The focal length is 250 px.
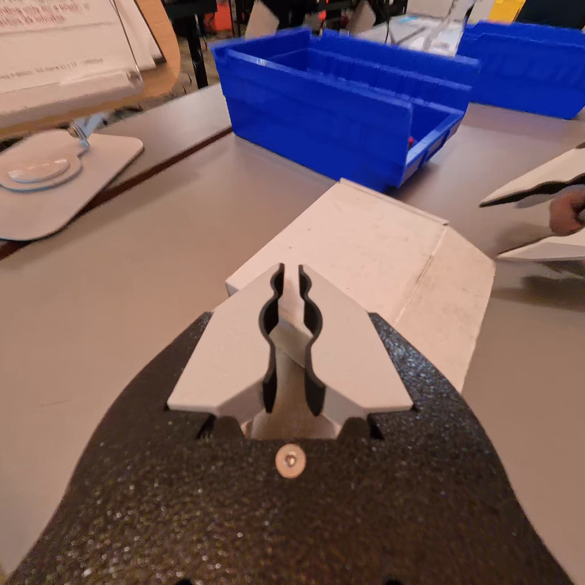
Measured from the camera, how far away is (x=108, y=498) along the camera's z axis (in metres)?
0.047

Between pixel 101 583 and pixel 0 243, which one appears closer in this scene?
pixel 101 583

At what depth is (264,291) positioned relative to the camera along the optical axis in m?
0.109

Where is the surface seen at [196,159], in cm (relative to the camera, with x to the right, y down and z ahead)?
(-13.8, -19.1, 35.3)

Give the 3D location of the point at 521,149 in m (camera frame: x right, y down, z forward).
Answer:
(0.380, -0.237, 0.407)

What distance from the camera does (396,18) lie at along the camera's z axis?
1.169 meters

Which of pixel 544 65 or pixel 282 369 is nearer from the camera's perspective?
pixel 282 369

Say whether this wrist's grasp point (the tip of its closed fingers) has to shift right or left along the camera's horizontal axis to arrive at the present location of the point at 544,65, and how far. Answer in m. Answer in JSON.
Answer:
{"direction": "right", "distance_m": 0.474}

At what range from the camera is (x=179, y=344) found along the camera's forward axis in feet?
0.269

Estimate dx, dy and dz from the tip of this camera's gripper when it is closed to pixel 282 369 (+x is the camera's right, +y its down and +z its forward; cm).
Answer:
(-0.7, 7.2, 3.0)

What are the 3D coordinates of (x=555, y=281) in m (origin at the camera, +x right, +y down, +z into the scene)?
(0.258, -0.010, 0.241)

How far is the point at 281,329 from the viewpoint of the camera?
0.159 m

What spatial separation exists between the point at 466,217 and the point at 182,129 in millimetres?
444

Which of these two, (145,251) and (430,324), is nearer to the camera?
(430,324)

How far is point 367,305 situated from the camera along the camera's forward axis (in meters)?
0.154

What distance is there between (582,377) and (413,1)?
5.696 metres

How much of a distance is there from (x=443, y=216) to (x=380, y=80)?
0.862ft

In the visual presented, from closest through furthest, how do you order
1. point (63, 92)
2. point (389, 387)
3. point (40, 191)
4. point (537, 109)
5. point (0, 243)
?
point (389, 387)
point (63, 92)
point (0, 243)
point (40, 191)
point (537, 109)

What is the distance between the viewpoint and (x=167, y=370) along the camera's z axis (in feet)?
0.239

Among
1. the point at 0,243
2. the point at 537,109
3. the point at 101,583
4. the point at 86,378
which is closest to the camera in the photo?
the point at 101,583

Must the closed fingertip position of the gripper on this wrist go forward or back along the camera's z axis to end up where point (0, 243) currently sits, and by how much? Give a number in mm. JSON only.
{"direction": "forward", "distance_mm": 92}

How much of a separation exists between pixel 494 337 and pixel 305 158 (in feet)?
0.982

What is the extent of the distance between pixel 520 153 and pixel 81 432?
2.110 feet

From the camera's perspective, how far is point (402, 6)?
3276 millimetres

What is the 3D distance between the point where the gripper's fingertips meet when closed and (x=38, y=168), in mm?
377

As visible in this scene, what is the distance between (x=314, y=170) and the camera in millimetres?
343

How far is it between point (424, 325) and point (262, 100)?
338mm
